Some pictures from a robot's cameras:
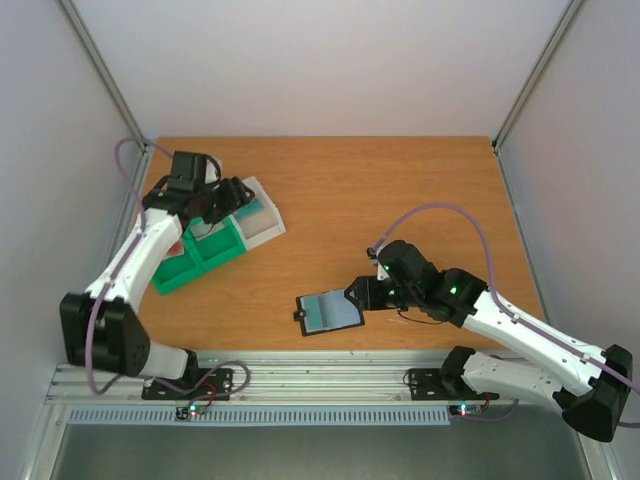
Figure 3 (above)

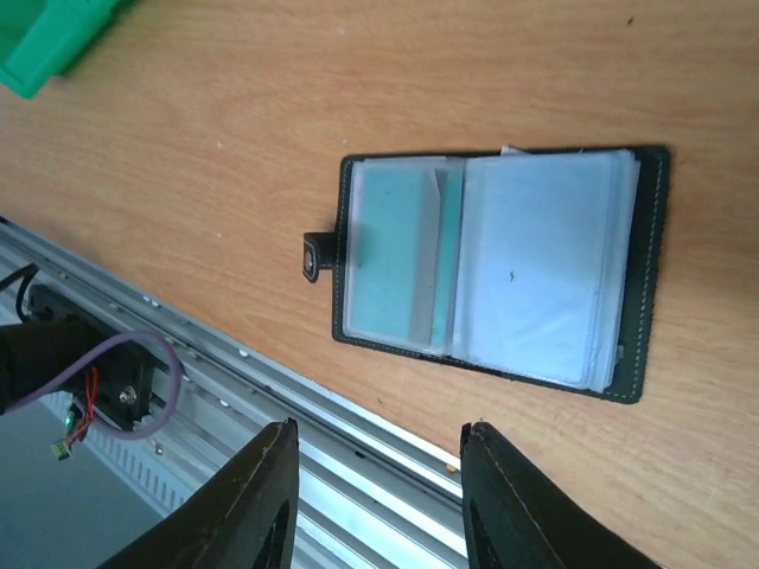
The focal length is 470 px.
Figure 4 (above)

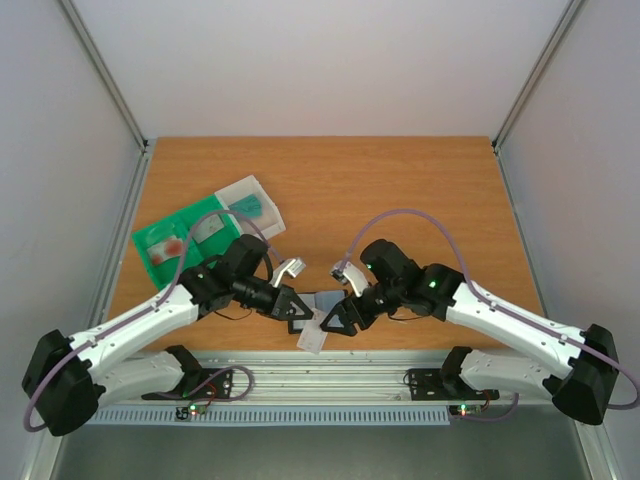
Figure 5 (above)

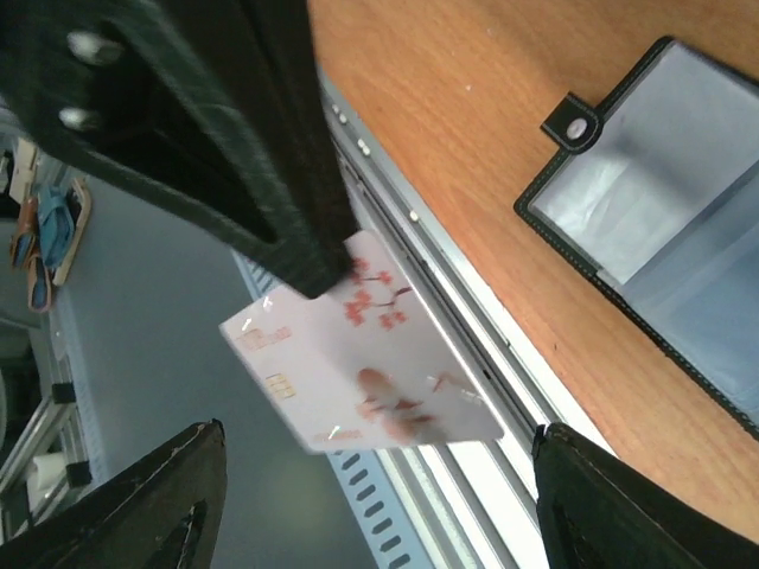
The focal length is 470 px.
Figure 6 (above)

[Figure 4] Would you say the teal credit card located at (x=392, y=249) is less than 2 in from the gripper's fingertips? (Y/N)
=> N
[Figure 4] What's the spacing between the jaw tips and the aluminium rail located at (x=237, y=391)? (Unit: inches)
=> 9.9 in
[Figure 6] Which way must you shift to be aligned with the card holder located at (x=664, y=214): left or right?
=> right
